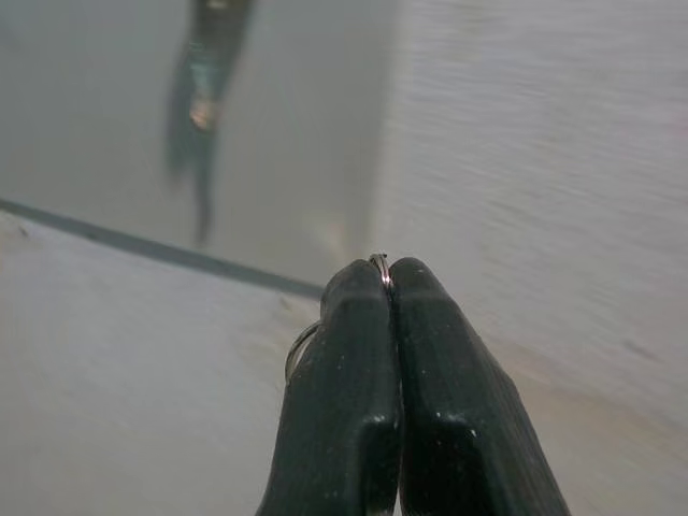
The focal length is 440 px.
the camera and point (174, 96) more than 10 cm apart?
Yes
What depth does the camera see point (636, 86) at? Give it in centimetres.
12.5
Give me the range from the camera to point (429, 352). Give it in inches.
2.6
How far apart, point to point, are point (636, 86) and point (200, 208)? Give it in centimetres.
16.7
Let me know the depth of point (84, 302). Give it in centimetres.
25.6
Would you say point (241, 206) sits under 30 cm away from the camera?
Yes
